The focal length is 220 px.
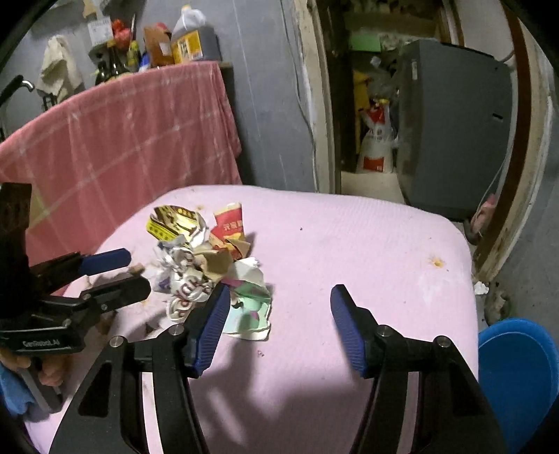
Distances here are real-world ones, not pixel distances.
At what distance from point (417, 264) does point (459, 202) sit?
3.259ft

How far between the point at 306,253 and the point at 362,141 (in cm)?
139.6

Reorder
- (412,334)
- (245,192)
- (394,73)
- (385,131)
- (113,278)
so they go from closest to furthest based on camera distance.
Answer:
(412,334)
(113,278)
(245,192)
(394,73)
(385,131)

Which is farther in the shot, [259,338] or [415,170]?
[415,170]

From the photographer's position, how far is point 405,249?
162mm

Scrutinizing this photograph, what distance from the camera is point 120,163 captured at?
284mm

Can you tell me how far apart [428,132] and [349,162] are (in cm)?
73.9

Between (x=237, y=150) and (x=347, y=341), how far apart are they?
585 mm

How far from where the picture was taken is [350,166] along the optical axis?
138.3cm

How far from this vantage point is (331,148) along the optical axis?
0.58m

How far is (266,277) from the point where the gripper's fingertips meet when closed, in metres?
0.04

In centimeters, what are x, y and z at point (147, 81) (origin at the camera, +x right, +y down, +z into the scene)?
(-24.4, -28.5, 27.2)

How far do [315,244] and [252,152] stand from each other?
54.0 cm

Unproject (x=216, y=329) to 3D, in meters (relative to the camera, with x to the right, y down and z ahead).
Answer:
(-0.028, 0.045, 0.090)

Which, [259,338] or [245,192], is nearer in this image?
[259,338]

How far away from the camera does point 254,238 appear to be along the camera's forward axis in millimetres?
214

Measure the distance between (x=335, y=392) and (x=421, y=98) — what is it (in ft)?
3.14

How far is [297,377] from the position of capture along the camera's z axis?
4.14 inches

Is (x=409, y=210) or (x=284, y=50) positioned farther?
(x=284, y=50)

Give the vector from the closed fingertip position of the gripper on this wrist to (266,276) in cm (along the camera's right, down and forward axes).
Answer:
(-1.0, 0.0, 4.5)

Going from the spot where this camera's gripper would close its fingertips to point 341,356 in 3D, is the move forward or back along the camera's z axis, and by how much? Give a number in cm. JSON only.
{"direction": "back", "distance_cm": 1.9}

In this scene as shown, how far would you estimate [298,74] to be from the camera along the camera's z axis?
1.455 ft

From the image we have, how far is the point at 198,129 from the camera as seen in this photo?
427 mm

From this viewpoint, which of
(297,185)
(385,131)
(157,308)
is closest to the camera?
(157,308)

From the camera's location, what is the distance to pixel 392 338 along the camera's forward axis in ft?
0.22

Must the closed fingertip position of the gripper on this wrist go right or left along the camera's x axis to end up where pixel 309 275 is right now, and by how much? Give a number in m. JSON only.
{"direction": "right", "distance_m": 0.024}

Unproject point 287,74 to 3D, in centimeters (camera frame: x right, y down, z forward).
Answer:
(2.5, -41.4, 45.1)
